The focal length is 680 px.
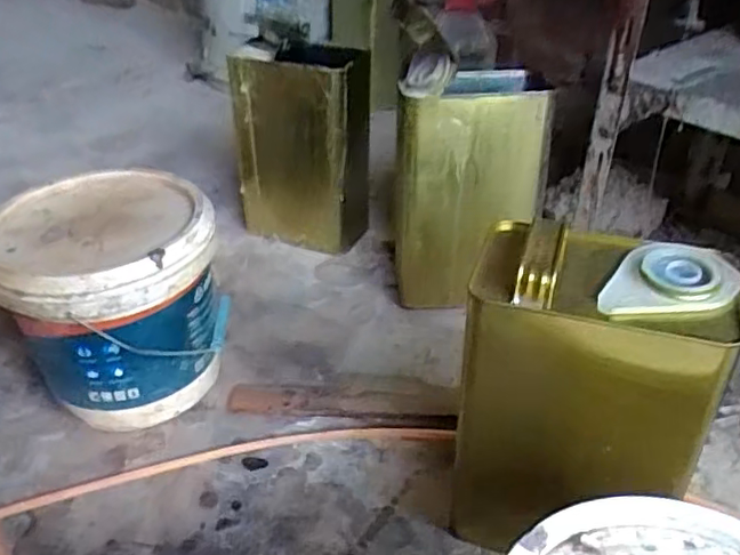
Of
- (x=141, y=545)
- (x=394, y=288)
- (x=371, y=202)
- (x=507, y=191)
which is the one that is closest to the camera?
(x=141, y=545)

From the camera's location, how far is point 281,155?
0.93 metres

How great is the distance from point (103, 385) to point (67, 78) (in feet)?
3.59

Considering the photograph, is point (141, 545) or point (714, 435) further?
point (714, 435)

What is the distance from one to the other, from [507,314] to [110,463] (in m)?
0.44

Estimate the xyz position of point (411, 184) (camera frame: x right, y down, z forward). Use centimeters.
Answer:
(4.5, -10.2, 74.1)

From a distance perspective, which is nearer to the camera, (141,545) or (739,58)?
(141,545)

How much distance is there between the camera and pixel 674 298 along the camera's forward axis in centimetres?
42.6

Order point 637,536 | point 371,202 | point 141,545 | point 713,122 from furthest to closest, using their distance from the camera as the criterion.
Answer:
point 371,202
point 713,122
point 141,545
point 637,536

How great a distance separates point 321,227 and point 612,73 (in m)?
0.47

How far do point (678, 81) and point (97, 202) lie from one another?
1.962 ft

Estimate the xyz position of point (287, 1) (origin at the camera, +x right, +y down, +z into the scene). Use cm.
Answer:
(-16.6, -55.1, 135.9)

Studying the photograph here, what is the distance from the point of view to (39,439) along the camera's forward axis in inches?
26.46

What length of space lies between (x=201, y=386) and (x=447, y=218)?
1.059 feet

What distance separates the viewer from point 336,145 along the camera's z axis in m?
0.88

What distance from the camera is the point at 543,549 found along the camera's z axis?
0.37 meters

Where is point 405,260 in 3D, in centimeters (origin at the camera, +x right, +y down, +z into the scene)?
(4.3, -2.0, 81.5)

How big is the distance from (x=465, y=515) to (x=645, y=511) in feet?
0.67

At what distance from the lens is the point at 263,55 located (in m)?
0.81

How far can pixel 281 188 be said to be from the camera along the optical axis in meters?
0.98

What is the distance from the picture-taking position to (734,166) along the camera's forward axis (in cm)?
93.2

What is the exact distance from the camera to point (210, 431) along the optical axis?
0.68 metres

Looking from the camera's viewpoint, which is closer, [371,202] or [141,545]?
[141,545]
